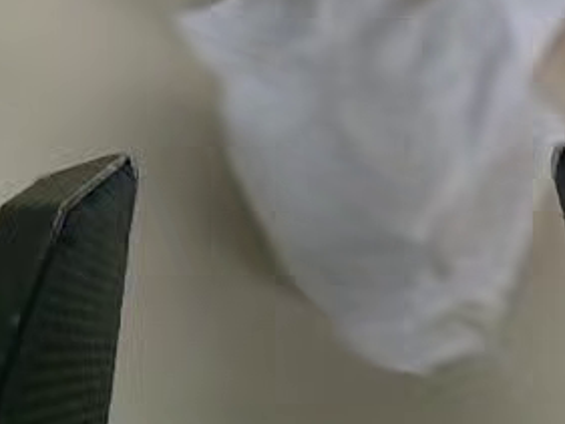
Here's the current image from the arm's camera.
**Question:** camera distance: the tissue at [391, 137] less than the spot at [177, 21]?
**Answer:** Yes

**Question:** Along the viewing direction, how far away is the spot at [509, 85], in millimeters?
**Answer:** ~130 mm

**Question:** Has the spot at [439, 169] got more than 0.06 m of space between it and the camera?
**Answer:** Yes

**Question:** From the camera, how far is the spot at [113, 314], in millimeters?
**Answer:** ~92 mm

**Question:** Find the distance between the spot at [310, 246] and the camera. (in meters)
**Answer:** ~0.132 m

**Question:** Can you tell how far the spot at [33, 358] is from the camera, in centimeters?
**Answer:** ~6.5 cm

